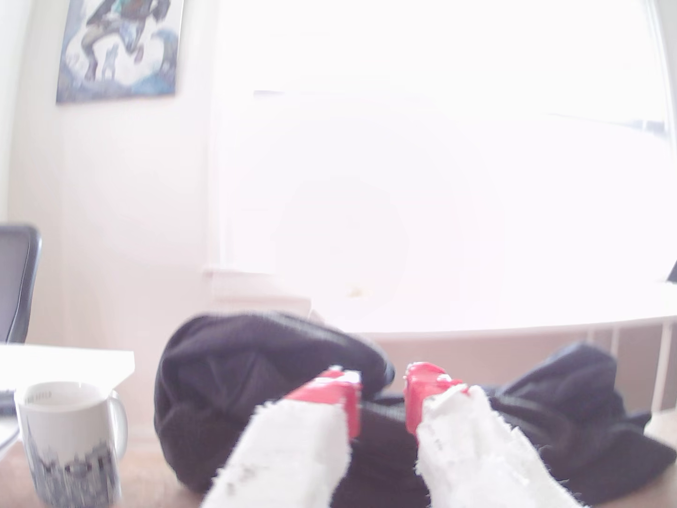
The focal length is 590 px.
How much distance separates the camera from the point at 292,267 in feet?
5.122

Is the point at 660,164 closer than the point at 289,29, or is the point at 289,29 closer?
the point at 289,29

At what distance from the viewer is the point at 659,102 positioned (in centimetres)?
164.8

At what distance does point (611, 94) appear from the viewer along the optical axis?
63.89 inches

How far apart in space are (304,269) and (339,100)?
0.470 meters

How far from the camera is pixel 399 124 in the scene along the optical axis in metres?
1.557

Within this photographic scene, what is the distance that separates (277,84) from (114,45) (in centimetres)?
49.9

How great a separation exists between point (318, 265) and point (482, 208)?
1.602 ft

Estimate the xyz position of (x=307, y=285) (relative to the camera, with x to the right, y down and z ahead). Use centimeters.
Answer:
(-8.3, 8.6, 157.0)

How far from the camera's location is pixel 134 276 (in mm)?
1522

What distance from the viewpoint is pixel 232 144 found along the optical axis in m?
1.513

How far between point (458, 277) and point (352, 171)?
1.375 feet

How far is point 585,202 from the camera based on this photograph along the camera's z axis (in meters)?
1.645

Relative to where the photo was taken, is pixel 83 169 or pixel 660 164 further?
pixel 660 164

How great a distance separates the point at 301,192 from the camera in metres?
1.545

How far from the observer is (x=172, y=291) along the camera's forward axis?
153.9 centimetres

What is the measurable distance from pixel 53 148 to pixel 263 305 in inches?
30.29

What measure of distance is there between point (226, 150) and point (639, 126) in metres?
1.302

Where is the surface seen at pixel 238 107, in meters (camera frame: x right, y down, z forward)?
(-0.271, -0.396, 1.505)

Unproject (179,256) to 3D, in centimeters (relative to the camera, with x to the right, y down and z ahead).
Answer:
(-43.2, 0.5, 153.0)
